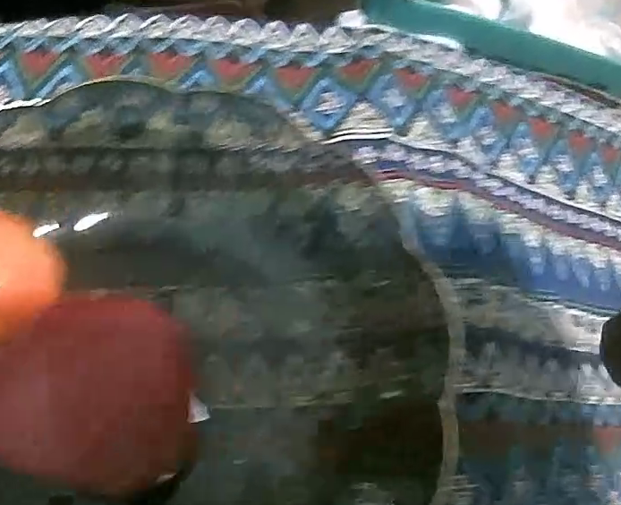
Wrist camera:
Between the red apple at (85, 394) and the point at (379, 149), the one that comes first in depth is the red apple at (85, 394).
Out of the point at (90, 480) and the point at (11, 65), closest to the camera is the point at (90, 480).
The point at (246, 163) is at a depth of 235 mm.
